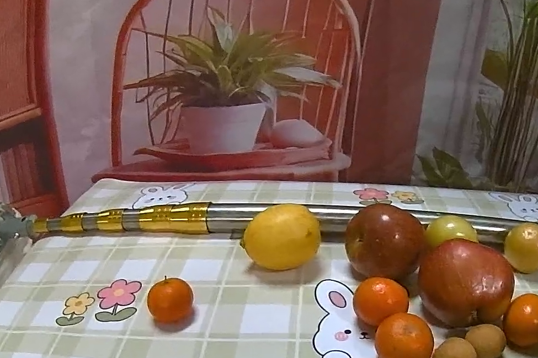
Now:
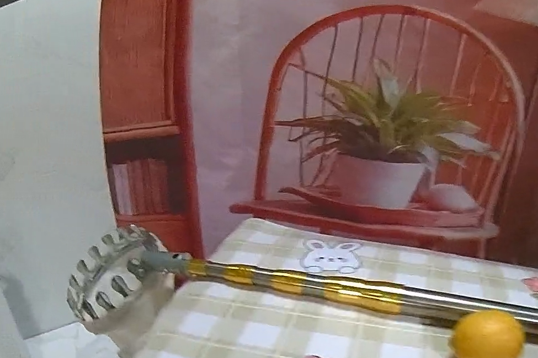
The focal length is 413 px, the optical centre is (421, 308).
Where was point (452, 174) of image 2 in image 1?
[295, 109]
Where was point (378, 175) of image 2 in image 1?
[222, 121]
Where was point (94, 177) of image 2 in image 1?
out of view
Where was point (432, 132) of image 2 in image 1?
[269, 69]
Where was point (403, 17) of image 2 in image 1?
out of view
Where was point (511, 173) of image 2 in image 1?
[355, 99]
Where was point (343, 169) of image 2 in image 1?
[188, 121]
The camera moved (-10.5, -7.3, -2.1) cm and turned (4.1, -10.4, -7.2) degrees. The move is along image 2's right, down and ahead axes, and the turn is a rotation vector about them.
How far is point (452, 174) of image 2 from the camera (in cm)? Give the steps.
Match in image 1: (295, 109)
Lens distortion: too large to triangulate
Depth ≈ 64.9 cm
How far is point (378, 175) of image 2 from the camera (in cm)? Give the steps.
Match in image 1: (222, 121)
Lens distortion: too large to triangulate
Depth ≈ 64.2 cm
